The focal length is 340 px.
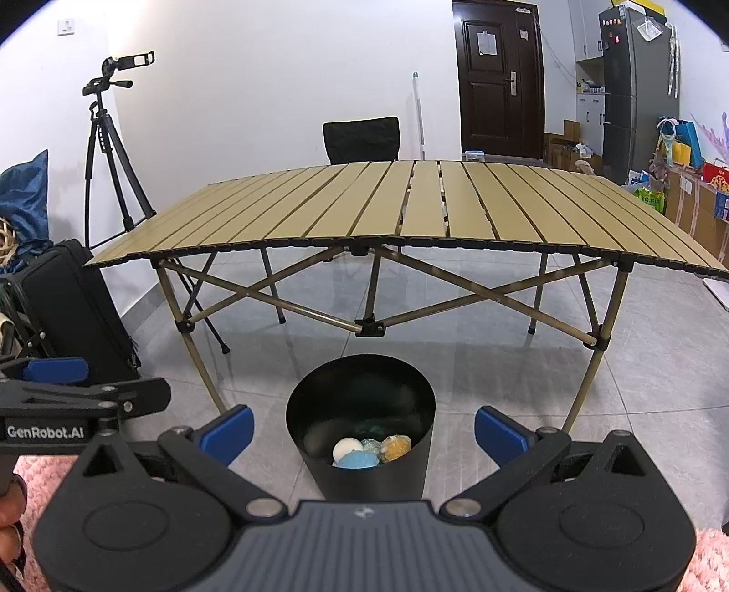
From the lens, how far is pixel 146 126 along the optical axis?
73.12 inches

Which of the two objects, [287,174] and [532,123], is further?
[532,123]

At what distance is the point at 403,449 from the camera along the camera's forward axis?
0.550 meters

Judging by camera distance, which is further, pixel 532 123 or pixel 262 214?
pixel 532 123

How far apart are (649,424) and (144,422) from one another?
140.1 centimetres

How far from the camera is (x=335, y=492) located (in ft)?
1.505

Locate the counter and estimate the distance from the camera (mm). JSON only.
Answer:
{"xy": [410, 214], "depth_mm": 445}

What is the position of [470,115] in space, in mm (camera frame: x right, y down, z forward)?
(1247, -2576, 3354)

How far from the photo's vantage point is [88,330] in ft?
2.127

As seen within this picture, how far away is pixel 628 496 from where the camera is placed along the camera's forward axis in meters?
0.048

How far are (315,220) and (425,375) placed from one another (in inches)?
21.76

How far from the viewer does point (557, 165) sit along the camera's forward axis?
10.155 feet

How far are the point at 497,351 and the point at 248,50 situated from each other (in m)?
2.222

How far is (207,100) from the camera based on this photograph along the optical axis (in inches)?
68.08

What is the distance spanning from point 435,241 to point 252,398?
0.691m

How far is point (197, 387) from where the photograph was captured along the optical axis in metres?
0.916

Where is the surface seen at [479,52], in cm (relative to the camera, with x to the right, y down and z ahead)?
(132.8, -326.7, 282.3)

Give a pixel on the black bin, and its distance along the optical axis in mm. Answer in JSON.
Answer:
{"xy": [360, 437], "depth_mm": 672}

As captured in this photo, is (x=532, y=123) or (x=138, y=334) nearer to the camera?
(x=138, y=334)
